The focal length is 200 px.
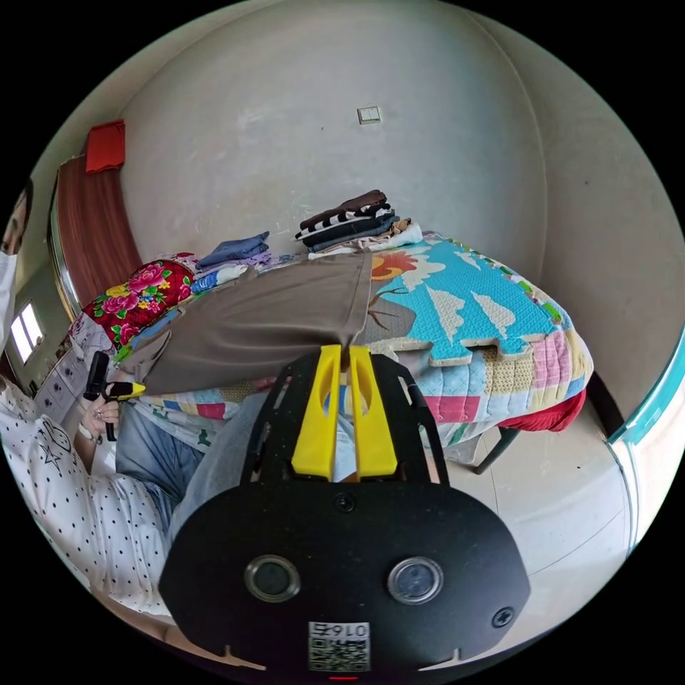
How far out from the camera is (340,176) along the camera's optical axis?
0.931 metres

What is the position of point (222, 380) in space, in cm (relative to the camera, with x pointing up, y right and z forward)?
(-6.1, -23.5, 33.8)

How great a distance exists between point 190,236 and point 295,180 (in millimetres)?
949

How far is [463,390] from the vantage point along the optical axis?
25.2cm

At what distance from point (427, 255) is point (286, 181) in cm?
104.4

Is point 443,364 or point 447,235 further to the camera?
point 447,235

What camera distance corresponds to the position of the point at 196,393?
375mm

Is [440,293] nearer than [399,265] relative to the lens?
Yes

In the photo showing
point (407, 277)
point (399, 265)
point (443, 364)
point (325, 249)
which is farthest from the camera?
point (325, 249)

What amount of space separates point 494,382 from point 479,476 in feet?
2.699

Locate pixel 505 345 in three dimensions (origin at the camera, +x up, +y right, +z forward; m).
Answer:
(0.004, 0.228, 0.230)

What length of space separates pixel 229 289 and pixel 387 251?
2.399 feet

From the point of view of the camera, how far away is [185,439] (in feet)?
1.569

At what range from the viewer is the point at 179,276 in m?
1.032

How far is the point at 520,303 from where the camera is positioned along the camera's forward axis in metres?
0.284

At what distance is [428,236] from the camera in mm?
853

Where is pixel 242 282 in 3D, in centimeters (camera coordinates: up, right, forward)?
(32.6, -50.2, 87.8)

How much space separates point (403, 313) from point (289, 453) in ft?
1.036

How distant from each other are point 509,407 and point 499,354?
0.095m

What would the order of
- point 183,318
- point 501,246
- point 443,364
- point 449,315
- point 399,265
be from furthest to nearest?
point 501,246 → point 183,318 → point 399,265 → point 449,315 → point 443,364

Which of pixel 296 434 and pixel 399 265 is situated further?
pixel 399 265

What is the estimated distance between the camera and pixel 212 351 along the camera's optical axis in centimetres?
37.9

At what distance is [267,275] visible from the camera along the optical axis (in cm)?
84.5
